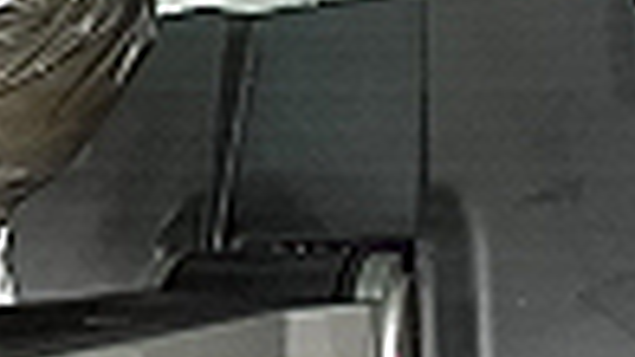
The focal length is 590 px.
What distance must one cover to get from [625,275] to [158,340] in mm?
313

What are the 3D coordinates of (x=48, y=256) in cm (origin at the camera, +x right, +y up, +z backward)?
(-24.1, -7.0, -52.6)

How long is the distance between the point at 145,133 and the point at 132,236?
97mm

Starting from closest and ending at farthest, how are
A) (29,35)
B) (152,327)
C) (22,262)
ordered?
1. (152,327)
2. (29,35)
3. (22,262)

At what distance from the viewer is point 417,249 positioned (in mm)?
402

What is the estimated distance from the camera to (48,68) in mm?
287

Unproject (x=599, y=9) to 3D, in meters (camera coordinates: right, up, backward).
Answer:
(0.200, 0.120, -0.414)

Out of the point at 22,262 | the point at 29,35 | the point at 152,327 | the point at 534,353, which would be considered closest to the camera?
the point at 152,327

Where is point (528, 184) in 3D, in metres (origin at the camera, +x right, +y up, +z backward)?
(0.144, -0.004, -0.404)

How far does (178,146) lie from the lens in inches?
20.67

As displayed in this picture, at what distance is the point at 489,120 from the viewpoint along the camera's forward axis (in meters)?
0.420

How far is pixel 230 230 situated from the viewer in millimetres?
505

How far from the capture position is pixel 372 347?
1.079ft

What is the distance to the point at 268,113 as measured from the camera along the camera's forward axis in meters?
0.529

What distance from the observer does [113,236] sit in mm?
516

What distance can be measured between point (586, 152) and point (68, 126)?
12.94 inches

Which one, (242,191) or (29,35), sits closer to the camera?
(29,35)

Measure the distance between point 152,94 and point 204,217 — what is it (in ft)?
0.445

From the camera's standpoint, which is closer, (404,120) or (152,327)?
(152,327)

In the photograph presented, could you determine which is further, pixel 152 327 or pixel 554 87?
pixel 554 87

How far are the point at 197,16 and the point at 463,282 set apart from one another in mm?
353

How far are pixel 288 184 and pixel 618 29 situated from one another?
0.275 meters

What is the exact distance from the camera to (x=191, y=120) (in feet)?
1.738
